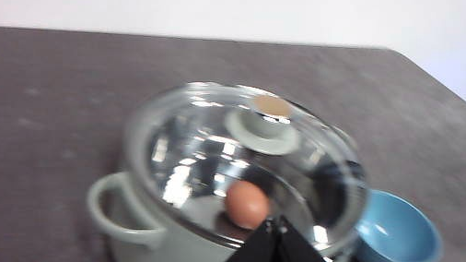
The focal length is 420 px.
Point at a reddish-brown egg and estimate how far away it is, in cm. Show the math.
Position in the image: (248, 203)
Endpoints: (234, 223), (258, 187)
Span in the image = √((258 - 234)² + (223 - 187)²) = 43 px
Real span ≈ 4.6 cm
Depth = focal length × real span / span in the image = 420 × 4.6 / 43 = 44.9 cm
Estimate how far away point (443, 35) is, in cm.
129.0
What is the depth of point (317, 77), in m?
0.900
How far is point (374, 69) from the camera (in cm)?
103.3
